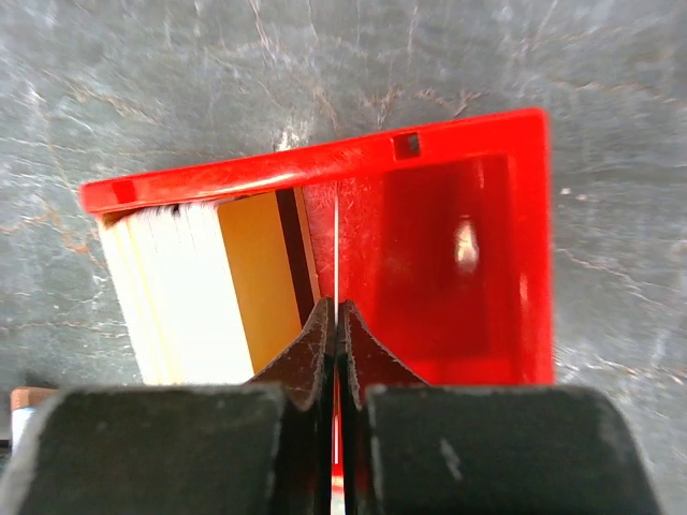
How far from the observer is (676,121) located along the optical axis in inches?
6.46

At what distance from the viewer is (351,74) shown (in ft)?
0.603

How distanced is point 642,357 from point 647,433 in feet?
0.135

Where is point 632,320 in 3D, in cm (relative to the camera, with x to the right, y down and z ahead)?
(13.1, 2.8, 18.8)

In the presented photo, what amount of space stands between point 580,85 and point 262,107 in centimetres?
13.6

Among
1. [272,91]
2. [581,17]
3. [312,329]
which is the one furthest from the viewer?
[272,91]

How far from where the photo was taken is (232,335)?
0.549ft

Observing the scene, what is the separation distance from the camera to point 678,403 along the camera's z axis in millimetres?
194

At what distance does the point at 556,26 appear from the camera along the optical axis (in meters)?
0.164

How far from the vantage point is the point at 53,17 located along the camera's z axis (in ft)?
0.670

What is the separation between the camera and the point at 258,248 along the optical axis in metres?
0.173

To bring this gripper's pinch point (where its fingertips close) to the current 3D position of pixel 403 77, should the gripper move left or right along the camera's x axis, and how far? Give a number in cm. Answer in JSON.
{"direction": "right", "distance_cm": 2.8}

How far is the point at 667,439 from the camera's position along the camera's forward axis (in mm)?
200

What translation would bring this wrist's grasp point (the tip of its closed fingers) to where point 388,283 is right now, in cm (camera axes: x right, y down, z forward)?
(2.4, -0.6, 5.0)

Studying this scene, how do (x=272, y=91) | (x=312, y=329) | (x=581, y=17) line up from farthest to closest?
(x=272, y=91), (x=581, y=17), (x=312, y=329)

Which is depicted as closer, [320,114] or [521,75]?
[521,75]

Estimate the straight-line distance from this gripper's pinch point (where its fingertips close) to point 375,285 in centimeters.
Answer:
5.5

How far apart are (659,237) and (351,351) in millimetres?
158

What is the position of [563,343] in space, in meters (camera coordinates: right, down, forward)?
(0.104, 0.040, 0.197)

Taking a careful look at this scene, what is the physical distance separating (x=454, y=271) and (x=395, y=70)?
0.303 ft

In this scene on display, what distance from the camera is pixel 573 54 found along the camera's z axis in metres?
0.165

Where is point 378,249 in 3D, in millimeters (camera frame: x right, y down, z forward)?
(17, -4, 196)

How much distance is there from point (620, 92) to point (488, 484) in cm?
18.8

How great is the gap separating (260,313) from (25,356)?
7.94 inches

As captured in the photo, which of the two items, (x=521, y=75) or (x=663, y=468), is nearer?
(x=521, y=75)

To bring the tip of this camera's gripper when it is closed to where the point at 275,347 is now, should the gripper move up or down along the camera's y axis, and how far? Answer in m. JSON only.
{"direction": "down", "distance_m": 0.020}

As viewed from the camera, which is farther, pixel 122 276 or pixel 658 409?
pixel 658 409
